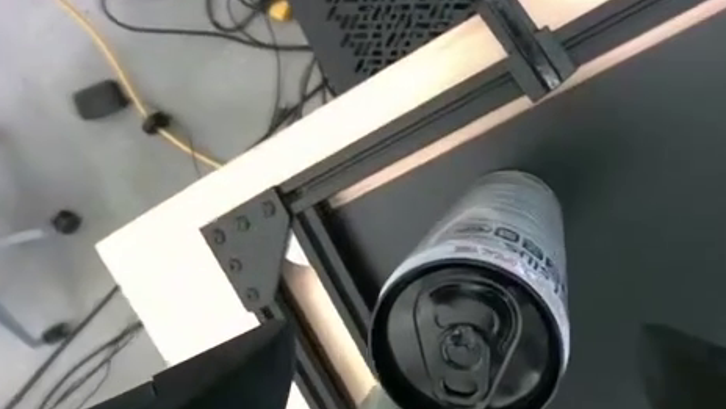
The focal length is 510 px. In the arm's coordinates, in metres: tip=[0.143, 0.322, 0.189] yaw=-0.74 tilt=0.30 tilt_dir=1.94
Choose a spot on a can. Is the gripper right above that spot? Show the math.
Can: at (468, 329)
Where the gripper would land: (490, 307)
Error right in the image ≈ -0.006 m
Error up in the image ≈ -0.007 m
Image right, in the arm's axes = (cos(yaw), sin(yaw)) = (cos(-0.74), sin(-0.74)) = (0.738, -0.674)
Image up, in the arm's axes = (-sin(yaw), cos(yaw)) = (0.674, 0.738)
Move = error right × image right + error up × image up = -0.006 × (0.738, -0.674) + (-0.007) × (0.674, 0.738) = (-0.009, -0.001) m
Goal = tip + move = (0.143, 0.322) + (-0.009, -0.001) = (0.134, 0.321) m
Length of the move = √((-0.009)² + (-0.001)²) = 0.009 m
Lined up (within 0.02 m)? 0.009 < 0.02, so yes
